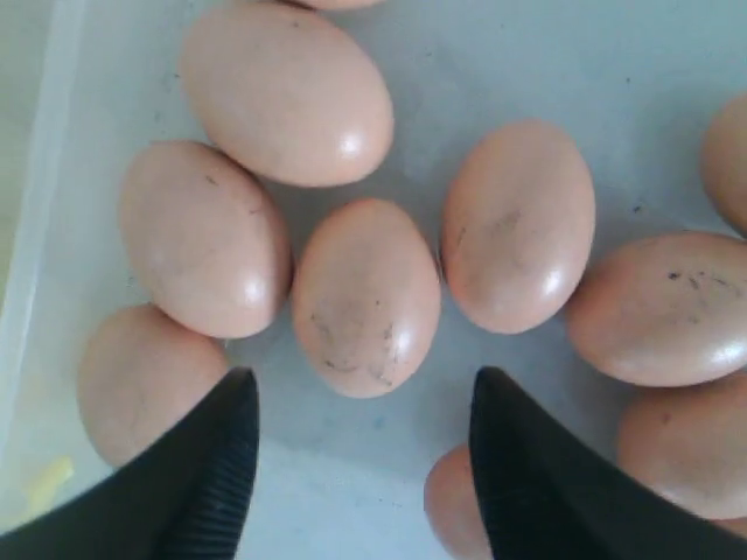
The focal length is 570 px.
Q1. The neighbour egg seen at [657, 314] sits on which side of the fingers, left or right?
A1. right

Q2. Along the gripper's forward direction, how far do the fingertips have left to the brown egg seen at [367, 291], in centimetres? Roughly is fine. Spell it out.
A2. three centimetres

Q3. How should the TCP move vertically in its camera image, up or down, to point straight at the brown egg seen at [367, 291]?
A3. up

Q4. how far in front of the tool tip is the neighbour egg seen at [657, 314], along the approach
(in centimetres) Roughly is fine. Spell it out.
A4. three centimetres

